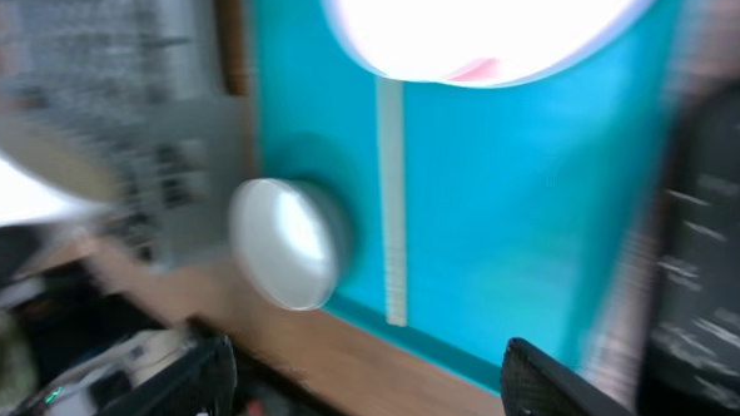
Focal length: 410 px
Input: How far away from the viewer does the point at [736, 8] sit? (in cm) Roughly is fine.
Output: 18
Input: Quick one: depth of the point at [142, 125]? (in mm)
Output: 340
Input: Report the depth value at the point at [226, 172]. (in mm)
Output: 413
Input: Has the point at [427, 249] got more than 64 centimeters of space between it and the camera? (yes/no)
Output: no
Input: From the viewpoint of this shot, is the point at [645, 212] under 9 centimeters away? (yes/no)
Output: no
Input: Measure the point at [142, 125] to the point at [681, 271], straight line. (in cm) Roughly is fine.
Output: 40
